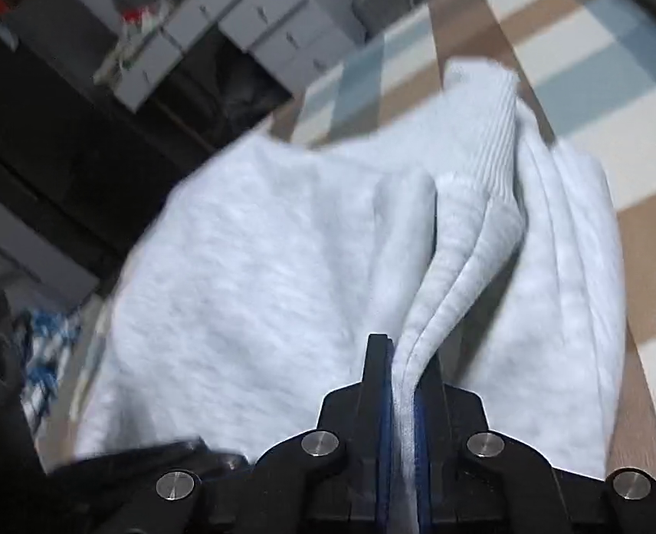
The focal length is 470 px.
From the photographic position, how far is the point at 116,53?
1743 millimetres

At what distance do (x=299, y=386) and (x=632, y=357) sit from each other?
4.67 inches

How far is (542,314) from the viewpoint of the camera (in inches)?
5.38

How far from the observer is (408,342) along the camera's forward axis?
122mm

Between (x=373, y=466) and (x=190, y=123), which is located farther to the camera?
(x=190, y=123)

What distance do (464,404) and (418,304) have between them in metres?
0.04

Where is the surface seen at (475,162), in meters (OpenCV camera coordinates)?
(0.050, -0.035, 0.152)

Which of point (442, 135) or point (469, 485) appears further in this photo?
point (442, 135)

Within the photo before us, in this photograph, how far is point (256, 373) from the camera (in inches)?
6.81

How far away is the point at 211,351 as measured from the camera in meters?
0.18

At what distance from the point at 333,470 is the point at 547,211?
11.8cm

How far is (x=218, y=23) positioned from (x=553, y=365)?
1742mm

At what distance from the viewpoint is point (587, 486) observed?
69 millimetres

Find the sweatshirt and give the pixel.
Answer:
[312,275]

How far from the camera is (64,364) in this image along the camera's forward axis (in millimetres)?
547

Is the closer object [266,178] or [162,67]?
[266,178]

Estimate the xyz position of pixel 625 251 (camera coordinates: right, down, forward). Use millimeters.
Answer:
(118, -4, 163)

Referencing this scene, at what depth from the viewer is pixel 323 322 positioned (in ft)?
0.55
